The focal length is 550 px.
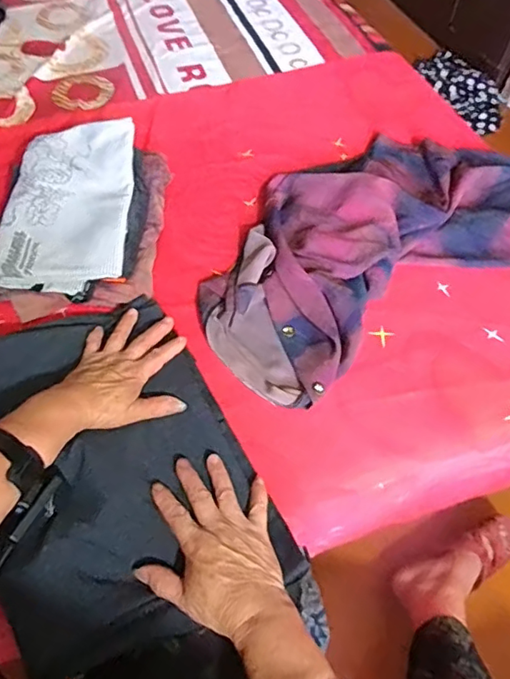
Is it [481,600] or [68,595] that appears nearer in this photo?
[68,595]

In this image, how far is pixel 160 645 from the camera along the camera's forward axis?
49.5 centimetres

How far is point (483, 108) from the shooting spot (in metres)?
1.97

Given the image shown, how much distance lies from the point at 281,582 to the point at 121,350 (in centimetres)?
30.4

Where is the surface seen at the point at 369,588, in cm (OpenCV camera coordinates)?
(21.4, 46.8, 104.5)

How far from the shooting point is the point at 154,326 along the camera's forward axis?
655 mm

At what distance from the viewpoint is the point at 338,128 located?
0.97 meters

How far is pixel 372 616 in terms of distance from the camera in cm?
102.2

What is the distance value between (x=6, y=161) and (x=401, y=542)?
3.172 ft

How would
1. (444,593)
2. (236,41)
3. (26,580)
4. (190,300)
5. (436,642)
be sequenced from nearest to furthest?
(26,580) < (190,300) < (436,642) < (444,593) < (236,41)

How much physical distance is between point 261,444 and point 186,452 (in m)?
0.09

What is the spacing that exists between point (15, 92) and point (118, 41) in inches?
10.30

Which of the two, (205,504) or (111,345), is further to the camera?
(111,345)

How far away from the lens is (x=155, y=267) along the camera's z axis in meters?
0.73

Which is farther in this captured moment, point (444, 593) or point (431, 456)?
point (444, 593)

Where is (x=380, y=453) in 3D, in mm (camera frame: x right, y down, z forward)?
(136, 125, 608)

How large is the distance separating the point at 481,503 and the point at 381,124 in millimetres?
704

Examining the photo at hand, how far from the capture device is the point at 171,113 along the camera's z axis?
978 mm

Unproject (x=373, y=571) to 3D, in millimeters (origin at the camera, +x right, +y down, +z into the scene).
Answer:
(224, 439, 1053)

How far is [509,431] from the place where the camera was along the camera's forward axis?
25.85 inches

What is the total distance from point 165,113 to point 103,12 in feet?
1.31

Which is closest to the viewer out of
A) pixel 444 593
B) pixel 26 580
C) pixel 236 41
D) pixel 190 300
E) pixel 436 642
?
pixel 26 580

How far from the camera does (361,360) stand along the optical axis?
0.68 meters
